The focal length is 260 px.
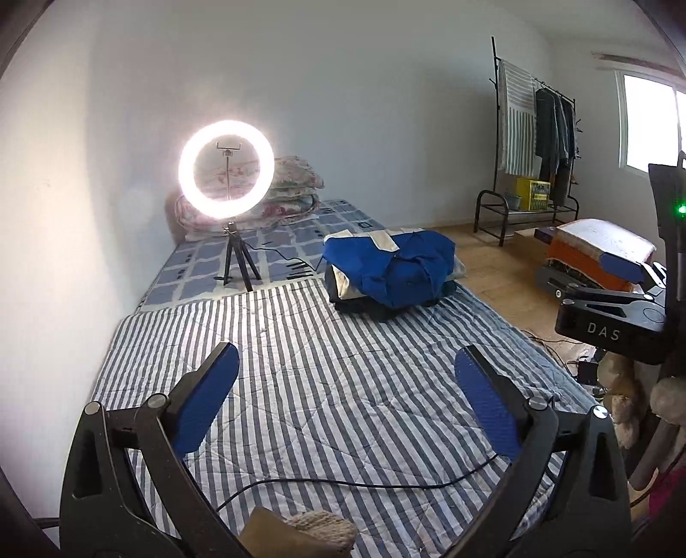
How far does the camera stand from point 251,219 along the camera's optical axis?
48.29 inches

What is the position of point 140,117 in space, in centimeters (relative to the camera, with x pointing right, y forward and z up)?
(-84.9, 71.3, 65.3)

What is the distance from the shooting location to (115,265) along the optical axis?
0.594m

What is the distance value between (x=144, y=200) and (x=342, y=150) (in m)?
1.327

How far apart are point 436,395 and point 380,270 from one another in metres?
0.309

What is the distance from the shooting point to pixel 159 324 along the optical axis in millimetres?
590

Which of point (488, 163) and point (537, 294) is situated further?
point (488, 163)

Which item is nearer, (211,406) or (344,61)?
(211,406)

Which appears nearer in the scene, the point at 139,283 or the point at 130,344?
the point at 130,344

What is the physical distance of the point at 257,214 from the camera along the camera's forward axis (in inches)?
48.38

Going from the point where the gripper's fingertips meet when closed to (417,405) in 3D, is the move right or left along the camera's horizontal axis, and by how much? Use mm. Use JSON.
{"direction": "right", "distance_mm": 123}

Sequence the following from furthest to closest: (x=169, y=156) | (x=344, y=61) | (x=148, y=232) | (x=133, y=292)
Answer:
1. (x=344, y=61)
2. (x=169, y=156)
3. (x=148, y=232)
4. (x=133, y=292)

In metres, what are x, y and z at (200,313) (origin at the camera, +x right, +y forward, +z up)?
(-0.389, 0.641, -0.108)

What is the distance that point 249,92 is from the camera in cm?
135.3

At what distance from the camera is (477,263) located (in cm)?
158.7

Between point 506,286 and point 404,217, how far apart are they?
1056 mm

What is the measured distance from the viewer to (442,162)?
198.7 cm

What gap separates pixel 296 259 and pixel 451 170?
1.769 metres

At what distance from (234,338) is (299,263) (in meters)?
0.409

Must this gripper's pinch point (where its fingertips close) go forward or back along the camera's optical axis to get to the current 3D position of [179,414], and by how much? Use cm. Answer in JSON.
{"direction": "back", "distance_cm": 6.9}

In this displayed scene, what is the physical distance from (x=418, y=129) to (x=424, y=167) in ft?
1.061

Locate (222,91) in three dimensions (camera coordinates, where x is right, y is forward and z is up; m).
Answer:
(-0.789, 1.286, 1.179)

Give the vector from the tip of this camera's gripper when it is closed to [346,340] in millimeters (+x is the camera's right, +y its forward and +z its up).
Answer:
(6, 420, -105)

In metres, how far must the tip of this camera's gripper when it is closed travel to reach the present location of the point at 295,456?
0.303

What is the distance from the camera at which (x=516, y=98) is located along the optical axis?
1.466 meters

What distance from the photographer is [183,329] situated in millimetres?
580

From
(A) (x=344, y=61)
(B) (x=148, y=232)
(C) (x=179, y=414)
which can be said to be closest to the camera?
(C) (x=179, y=414)
